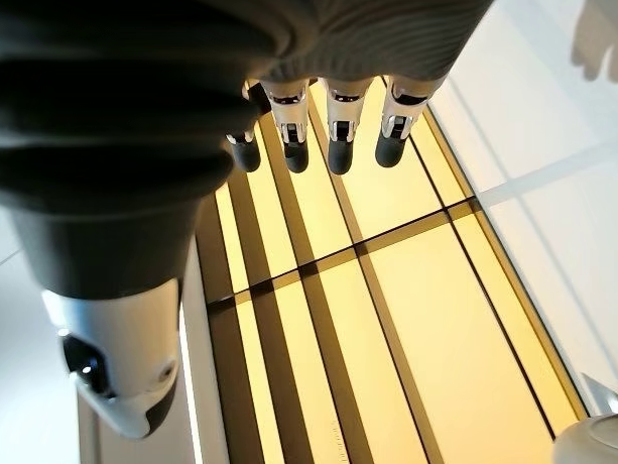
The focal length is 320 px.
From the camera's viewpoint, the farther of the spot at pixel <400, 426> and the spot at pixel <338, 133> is the spot at pixel <400, 426>.
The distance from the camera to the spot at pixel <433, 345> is 73.5 cm.
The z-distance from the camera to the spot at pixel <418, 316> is 76.4 cm.
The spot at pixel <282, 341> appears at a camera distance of 86.2 cm.
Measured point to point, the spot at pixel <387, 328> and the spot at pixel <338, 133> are 70.0 cm apart.
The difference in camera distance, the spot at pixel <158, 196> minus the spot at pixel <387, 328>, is -72.3 cm.
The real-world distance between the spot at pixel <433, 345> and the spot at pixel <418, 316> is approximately 7.1 cm.
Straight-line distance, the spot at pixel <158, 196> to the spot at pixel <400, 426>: 83.0 cm.
